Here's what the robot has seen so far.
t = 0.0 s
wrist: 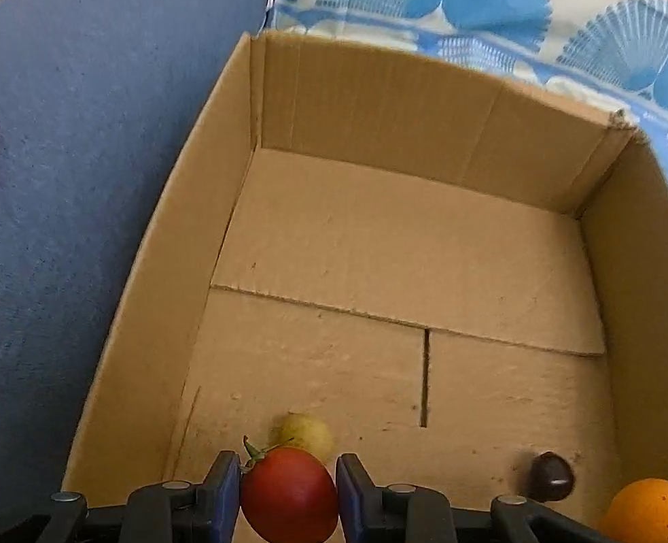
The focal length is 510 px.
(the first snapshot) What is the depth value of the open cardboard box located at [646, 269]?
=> Roughly 0.284 m from the viewpoint.
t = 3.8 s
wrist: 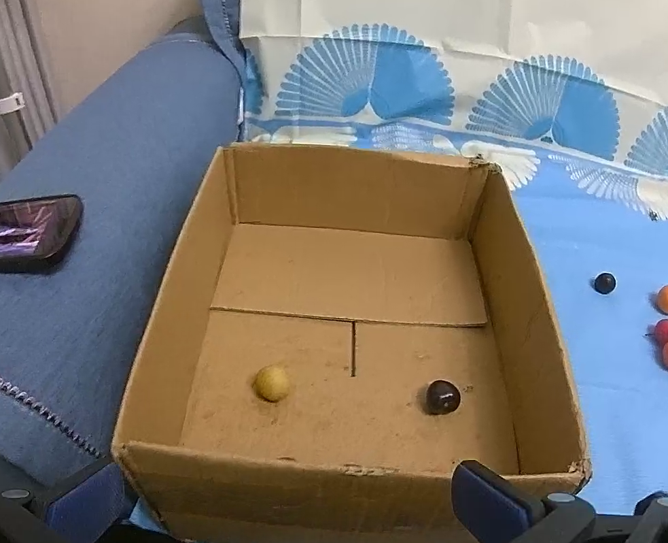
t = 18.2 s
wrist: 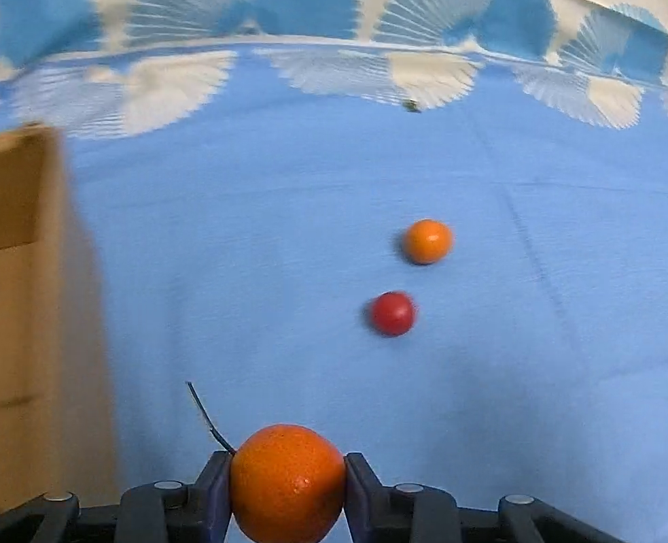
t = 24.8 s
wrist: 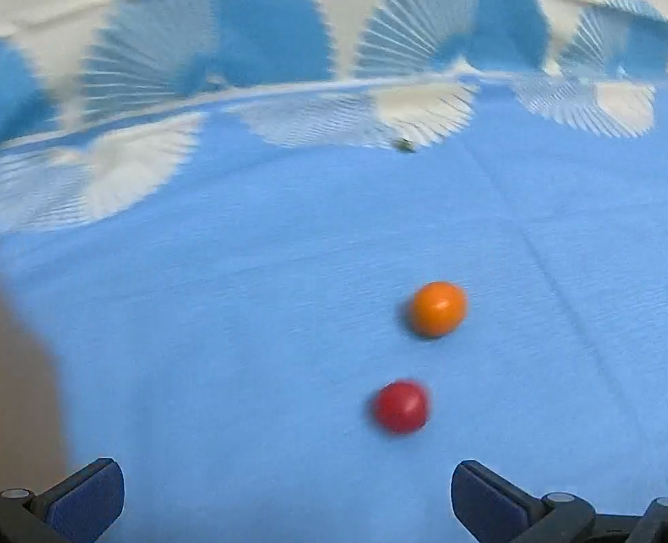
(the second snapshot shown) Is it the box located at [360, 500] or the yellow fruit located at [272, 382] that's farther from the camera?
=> The yellow fruit is more distant.
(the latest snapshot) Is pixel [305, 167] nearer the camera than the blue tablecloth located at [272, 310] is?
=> no
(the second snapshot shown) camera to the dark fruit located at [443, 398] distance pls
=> Looks like 0.380 m.
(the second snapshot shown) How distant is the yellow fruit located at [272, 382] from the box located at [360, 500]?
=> I get 0.142 m.
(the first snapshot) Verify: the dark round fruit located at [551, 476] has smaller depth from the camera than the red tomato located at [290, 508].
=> no
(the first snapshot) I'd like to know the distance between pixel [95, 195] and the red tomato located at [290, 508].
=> Just about 0.168 m.
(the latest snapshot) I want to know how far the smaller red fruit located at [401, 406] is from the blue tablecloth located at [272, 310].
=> ~0.116 m
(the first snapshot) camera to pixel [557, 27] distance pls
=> Looks like 0.515 m.
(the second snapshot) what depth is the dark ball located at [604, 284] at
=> Somewhere near 0.539 m.
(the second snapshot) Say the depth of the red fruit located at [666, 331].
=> Its depth is about 0.478 m.
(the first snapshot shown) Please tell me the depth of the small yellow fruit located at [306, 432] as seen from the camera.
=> It's 0.231 m away.
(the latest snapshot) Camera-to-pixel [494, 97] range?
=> I'd say 0.543 m.
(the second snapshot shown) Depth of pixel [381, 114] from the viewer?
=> Approximately 0.760 m.
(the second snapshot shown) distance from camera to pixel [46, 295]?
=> Somewhere near 0.305 m.
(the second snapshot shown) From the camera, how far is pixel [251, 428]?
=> 0.374 m or so.
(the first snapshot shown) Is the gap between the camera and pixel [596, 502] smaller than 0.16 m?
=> no
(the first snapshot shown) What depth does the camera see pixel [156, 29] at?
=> Approximately 0.287 m.
